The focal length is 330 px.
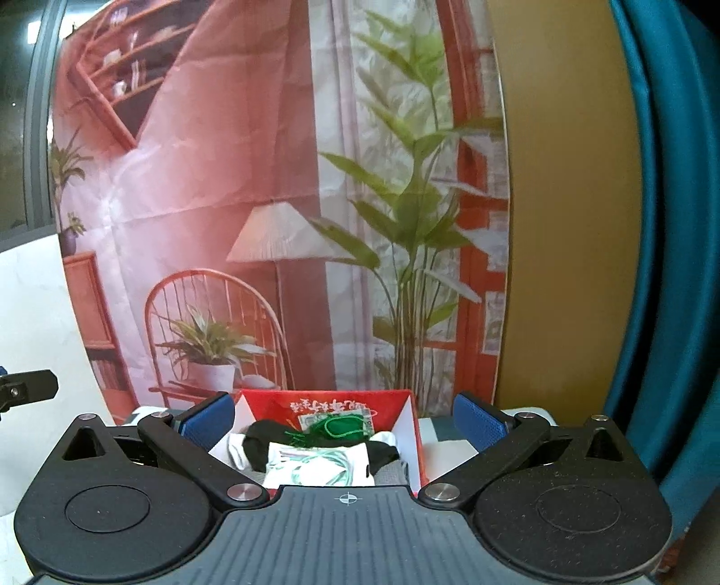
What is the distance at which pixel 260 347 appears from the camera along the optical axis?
0.811 metres

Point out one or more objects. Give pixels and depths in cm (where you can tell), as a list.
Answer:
- white sock [236,450]: 46.4 cm
- red box [407,432]: 50.0 cm
- black sock [265,434]: 48.3 cm
- green cord [344,428]

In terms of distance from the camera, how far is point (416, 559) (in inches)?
1.62

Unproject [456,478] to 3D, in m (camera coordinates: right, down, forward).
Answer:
(0.023, 0.034, 0.061)

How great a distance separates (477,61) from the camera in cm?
51.6

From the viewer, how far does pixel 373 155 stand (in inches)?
24.60

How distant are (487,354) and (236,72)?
0.870m

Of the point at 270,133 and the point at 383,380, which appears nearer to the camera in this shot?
the point at 270,133

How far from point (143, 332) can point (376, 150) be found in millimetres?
777

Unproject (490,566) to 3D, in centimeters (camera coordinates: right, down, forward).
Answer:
(2.2, 3.8, 3.7)

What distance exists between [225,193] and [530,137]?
0.669m

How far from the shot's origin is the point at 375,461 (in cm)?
45.2

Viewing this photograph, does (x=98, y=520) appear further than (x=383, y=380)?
No

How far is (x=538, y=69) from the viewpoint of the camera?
0.477 meters

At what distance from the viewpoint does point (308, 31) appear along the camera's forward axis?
532 millimetres

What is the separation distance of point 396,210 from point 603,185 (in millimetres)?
477

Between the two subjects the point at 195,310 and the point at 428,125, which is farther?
the point at 195,310

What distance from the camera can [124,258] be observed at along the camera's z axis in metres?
0.767
